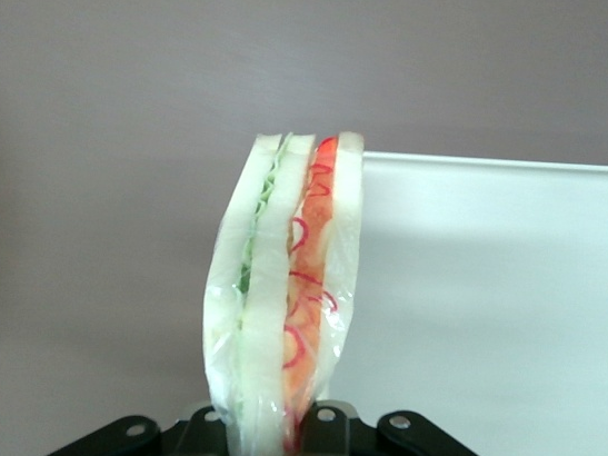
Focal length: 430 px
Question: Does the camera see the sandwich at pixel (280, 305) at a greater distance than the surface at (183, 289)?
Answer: no

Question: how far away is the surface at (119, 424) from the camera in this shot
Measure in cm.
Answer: approximately 11.1 cm

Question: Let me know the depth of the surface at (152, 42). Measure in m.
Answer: approximately 0.285 m

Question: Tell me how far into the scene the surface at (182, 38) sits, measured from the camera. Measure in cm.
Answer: approximately 28.4 cm

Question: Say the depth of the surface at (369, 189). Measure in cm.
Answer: approximately 29.1 cm

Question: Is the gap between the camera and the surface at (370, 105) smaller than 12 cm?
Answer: no

